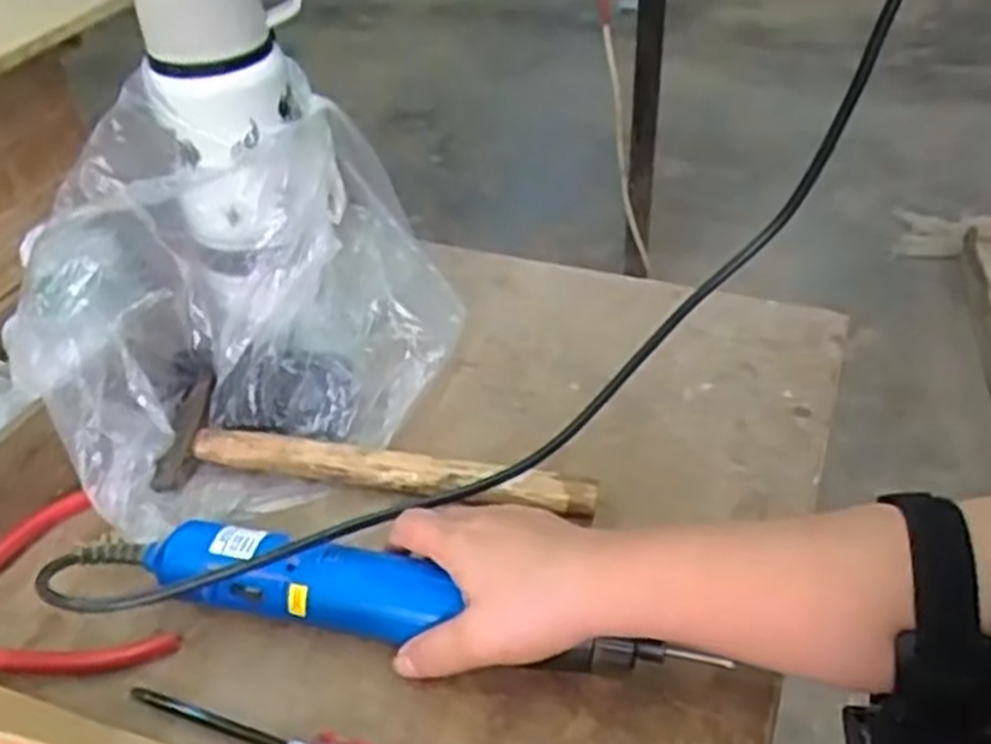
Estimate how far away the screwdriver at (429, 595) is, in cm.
42.9
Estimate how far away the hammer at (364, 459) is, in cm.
50.5
